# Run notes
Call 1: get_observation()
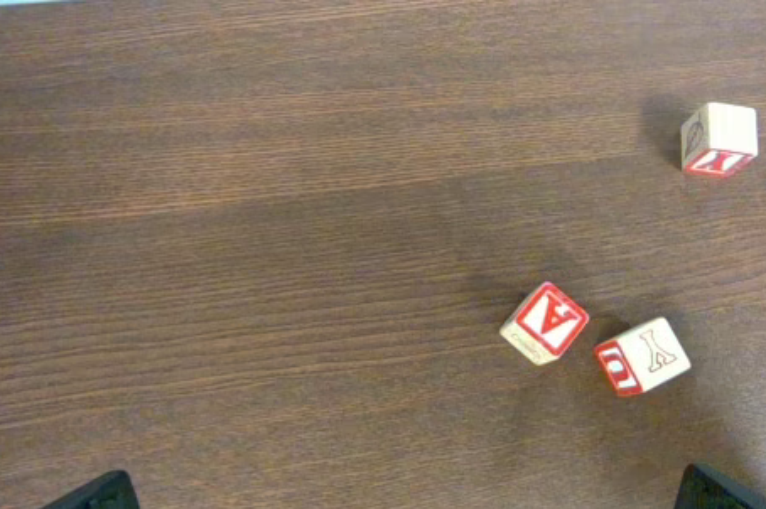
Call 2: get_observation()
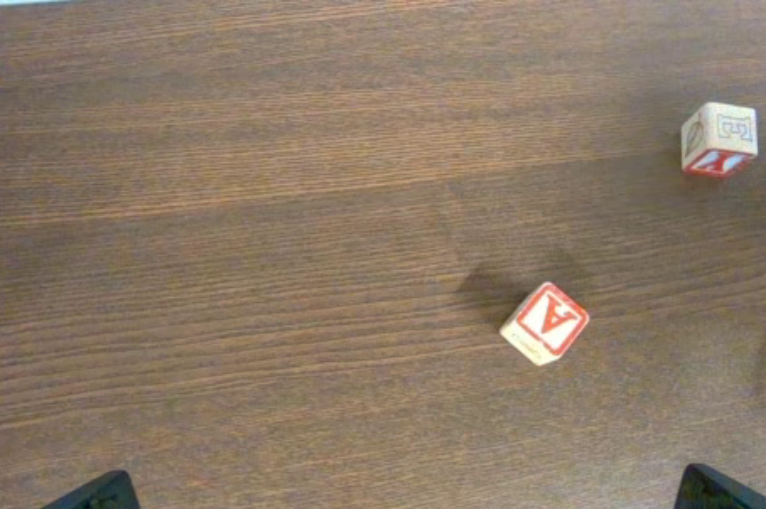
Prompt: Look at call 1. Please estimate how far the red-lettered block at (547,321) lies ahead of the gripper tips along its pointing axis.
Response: Around 0.178 meters forward.

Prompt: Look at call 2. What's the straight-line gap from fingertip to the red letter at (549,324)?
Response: The red letter at (549,324) is 0.199 meters away.

